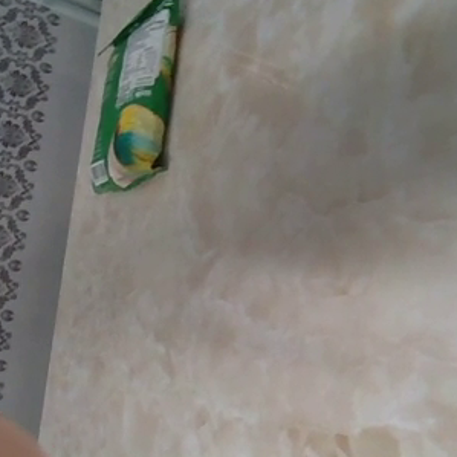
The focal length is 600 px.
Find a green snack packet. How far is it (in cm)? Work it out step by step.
Location: (138, 95)
Opposite edges: (126, 188), (145, 7)
Span in the image = √((145 − 126)² + (188 − 7)²) = 182 px
Real span ≈ 14.8 cm
Distance from the camera = focal length × real span / span in the image = 600 × 14.8 / 182 = 48.8 cm
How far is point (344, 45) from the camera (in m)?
0.306
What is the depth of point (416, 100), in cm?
26.0
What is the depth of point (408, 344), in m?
0.247
